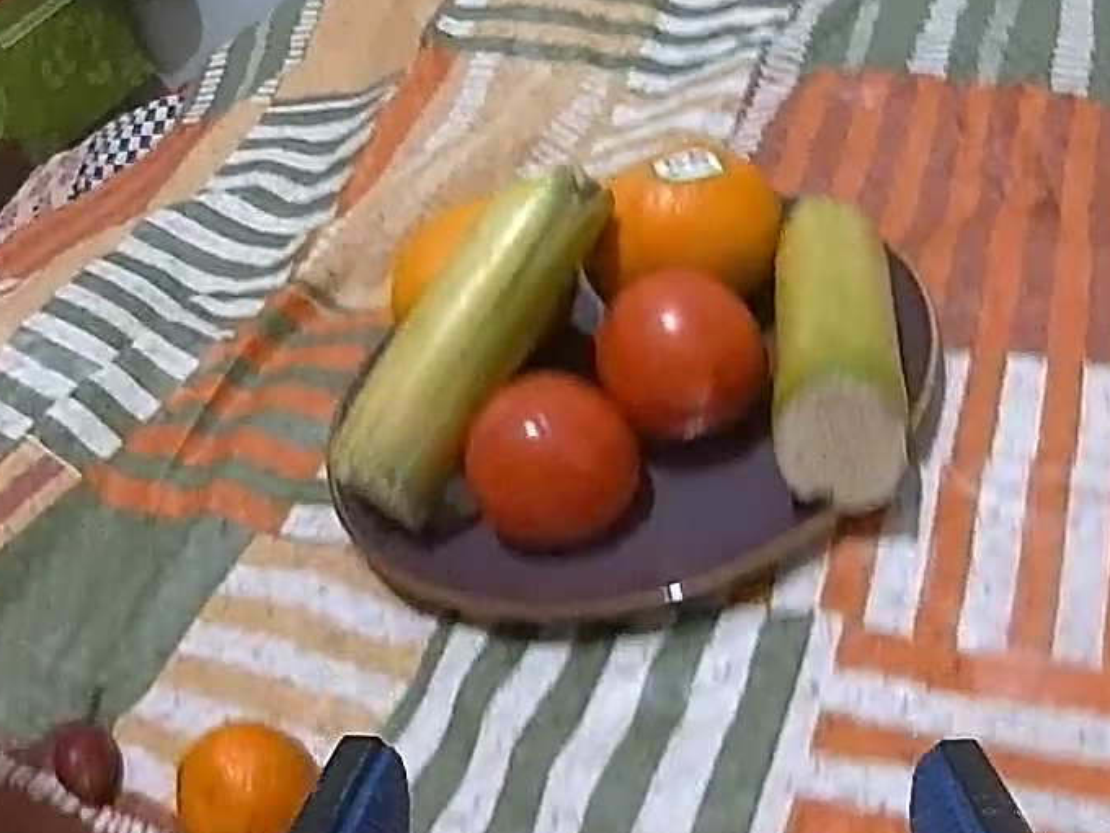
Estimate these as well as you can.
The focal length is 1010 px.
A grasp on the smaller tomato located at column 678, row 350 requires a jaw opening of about 4.4 cm.
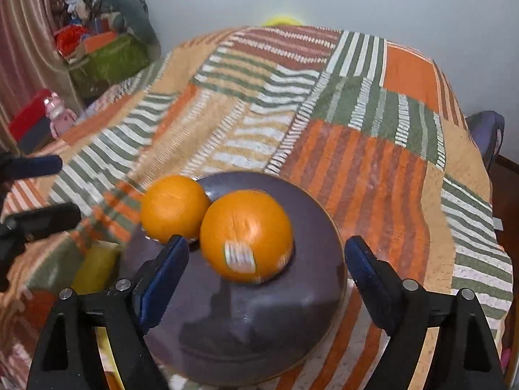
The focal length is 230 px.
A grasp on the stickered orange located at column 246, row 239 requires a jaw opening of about 6.5 cm.
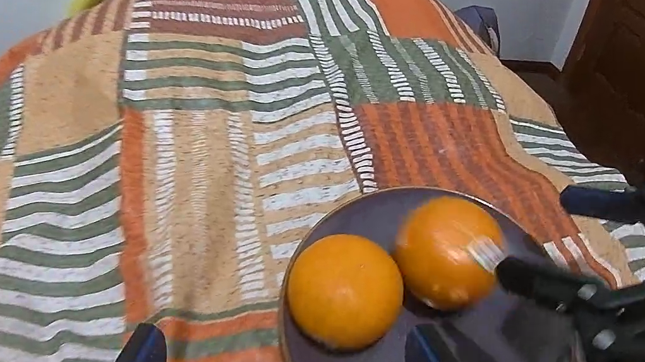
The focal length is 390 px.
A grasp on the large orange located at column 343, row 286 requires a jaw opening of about 6.2 cm.
